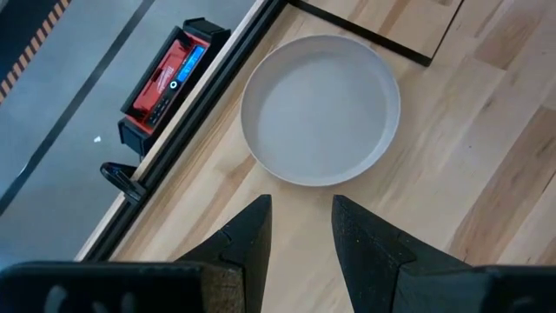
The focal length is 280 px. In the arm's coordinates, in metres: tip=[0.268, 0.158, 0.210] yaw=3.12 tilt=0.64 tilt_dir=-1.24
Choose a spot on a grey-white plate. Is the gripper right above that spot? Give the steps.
Grey-white plate: at (321, 109)
Going straight down, the gripper lands at: (339, 222)
Error right in the image: about -0.015 m
Error up in the image: about 0.135 m
Image right, in the arm's axes = (cos(yaw), sin(yaw)) = (cos(3.12), sin(3.12)) = (-1.000, 0.022)
Image up, in the arm's axes = (-sin(yaw), cos(yaw)) = (-0.022, -1.000)
Move = error right * image right + error up * image up = -0.015 * (-1.000, 0.022) + 0.135 * (-0.022, -1.000) = (0.012, -0.135) m
Goal = tip + move = (0.268, 0.158) + (0.012, -0.135) = (0.280, 0.023) m
Distance to move = sqrt(0.012^2 + (-0.135)^2) = 0.136 m
Lined up (within 0.02 m)? 0.136 >= 0.02, so no
